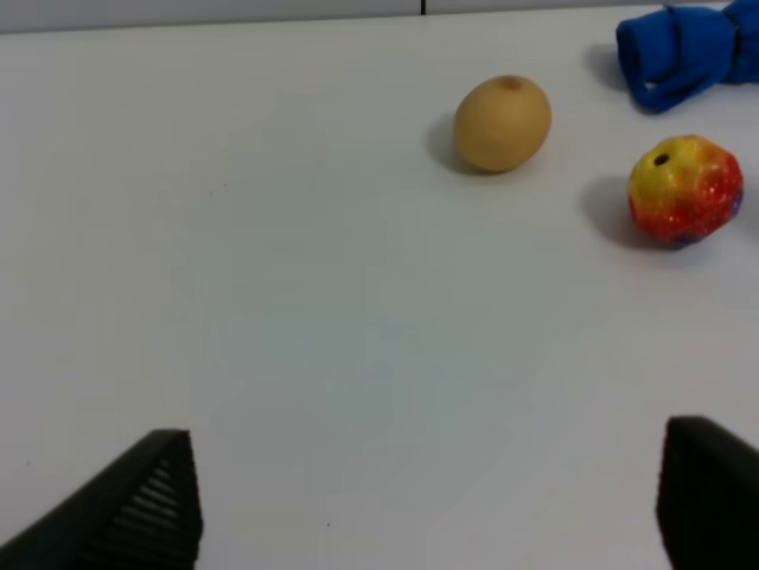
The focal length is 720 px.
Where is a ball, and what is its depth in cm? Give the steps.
Pixel: (687, 191)
Opposite edges: (685, 135), (685, 244)
Size in pixels = 244 - 135 = 109 px
True size: about 6.7 cm
Depth = focal length * true size / size in pixels = 720 * 6.7 / 109 = 44.3 cm
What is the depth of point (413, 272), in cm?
47.7
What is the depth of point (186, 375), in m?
0.429
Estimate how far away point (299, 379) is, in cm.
42.6
